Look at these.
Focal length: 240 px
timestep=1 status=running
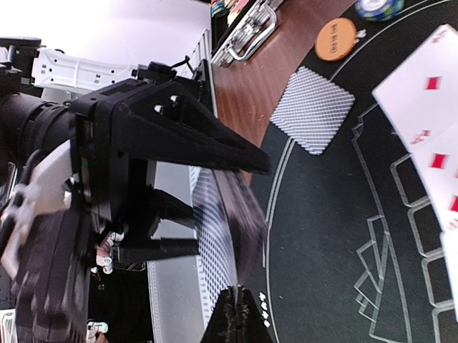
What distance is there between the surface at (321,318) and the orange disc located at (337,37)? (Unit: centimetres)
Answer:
I get 26.0 cm.
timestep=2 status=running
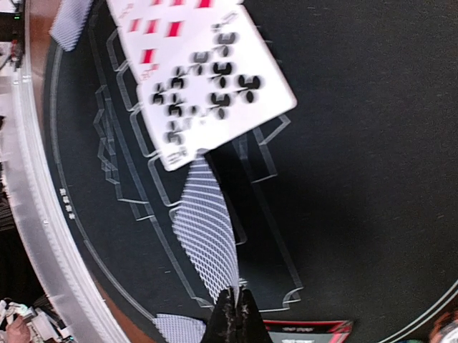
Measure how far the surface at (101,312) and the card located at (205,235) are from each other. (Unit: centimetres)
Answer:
That's roughly 31.4 cm.
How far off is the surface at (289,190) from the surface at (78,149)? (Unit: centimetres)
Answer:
Roughly 20.6 cm.
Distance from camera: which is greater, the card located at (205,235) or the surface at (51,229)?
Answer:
The surface at (51,229) is deeper.
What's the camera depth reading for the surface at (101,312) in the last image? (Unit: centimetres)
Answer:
29.2 cm, roughly.
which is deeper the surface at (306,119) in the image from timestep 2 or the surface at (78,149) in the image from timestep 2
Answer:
The surface at (78,149) in the image from timestep 2 is more distant.
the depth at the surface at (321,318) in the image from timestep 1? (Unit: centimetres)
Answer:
Somewhere near 17.6 cm.
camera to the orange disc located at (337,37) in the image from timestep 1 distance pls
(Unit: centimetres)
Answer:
Somewhere near 19.6 cm.
